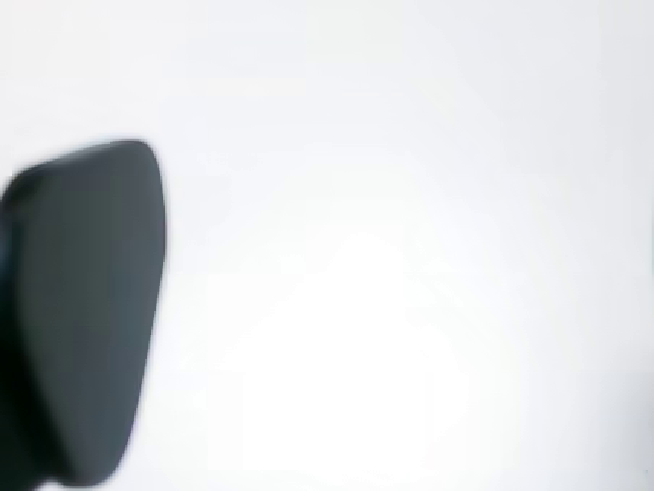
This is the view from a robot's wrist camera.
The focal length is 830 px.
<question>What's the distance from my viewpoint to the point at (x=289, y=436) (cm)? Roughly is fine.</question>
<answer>23 cm</answer>
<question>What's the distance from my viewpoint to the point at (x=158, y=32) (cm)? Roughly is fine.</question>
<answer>30 cm</answer>
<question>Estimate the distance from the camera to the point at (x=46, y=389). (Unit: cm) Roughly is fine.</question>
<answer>8 cm</answer>
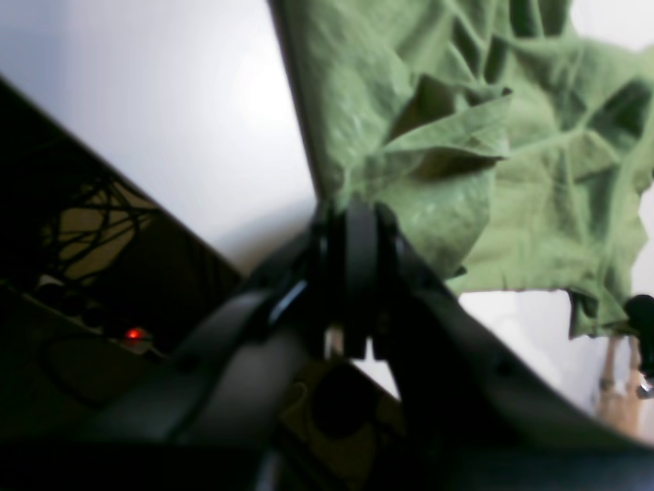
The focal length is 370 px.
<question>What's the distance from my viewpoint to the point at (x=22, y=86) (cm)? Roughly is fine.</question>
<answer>14 cm</answer>
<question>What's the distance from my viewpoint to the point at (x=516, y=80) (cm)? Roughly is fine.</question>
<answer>27 cm</answer>
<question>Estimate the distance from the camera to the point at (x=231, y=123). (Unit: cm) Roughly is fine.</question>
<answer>19 cm</answer>
